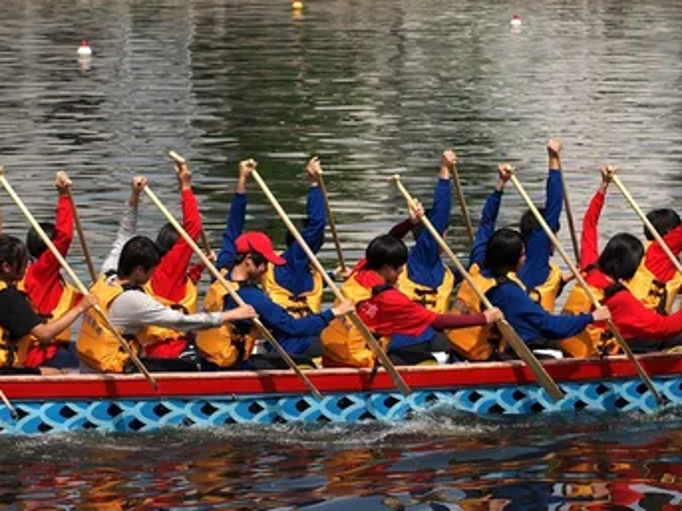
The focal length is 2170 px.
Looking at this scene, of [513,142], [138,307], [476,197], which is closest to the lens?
[138,307]

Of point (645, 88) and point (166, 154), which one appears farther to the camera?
point (645, 88)

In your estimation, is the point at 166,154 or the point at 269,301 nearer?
the point at 269,301

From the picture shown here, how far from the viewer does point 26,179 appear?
30.2 m

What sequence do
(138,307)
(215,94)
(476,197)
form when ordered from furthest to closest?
(215,94), (476,197), (138,307)

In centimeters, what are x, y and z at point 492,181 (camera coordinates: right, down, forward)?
(210, -102, 3008)

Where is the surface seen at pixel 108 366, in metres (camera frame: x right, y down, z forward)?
(-1.83, 0.88, 17.05)

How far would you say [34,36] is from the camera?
165 feet

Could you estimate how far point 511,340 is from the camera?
17.2m

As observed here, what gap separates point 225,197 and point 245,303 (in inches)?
457

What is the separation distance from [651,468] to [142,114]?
72.7 ft

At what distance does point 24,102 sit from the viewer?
3900cm

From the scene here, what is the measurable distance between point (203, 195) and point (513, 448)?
41.1 feet

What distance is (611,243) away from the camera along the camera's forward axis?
17641 mm

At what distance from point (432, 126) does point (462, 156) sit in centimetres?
334

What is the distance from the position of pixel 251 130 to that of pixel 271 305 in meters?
18.5

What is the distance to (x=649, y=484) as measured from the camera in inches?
628

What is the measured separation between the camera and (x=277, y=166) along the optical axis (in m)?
31.6

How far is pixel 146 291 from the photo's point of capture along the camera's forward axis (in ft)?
56.0

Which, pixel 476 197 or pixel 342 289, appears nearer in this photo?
pixel 342 289

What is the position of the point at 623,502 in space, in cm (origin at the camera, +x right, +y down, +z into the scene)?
(202, 176, 1543)

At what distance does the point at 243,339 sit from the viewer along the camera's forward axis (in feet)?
57.0

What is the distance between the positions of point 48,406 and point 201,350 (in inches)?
52.3
